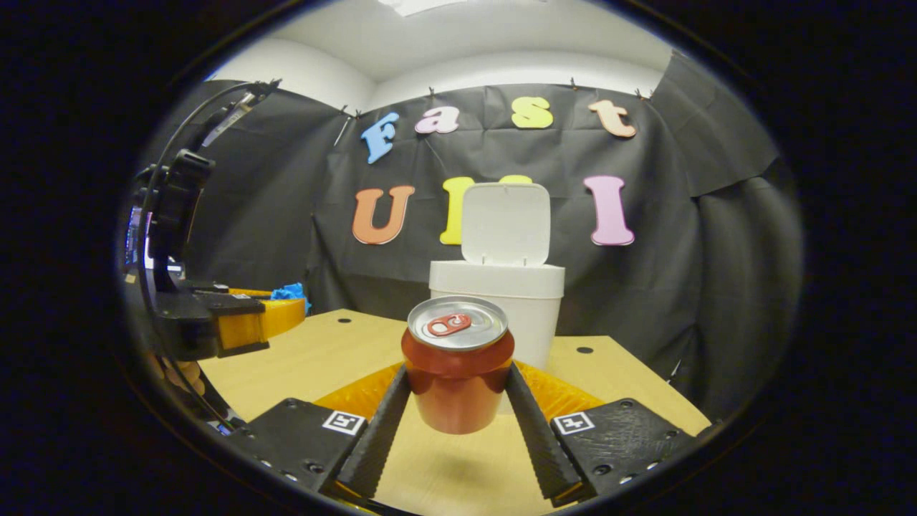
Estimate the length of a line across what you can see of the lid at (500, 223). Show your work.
Physical size ≈ 18.9 cm
Edges: (462, 223), (549, 225)
Size in pixels = √((549 - 462)² + (225 - 223)²) = 87 px
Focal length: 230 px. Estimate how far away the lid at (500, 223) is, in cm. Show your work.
Distance = focal length · physical size / size in pixels = 230 · 18.9 / 87 = 50.0 cm
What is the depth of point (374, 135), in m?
1.04
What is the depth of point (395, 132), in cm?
99.8
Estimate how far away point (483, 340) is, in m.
0.10
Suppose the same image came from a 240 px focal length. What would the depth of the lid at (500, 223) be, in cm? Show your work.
Distance = focal length · physical size / size in pixels = 240 · 18.9 / 87 = 52.1 cm
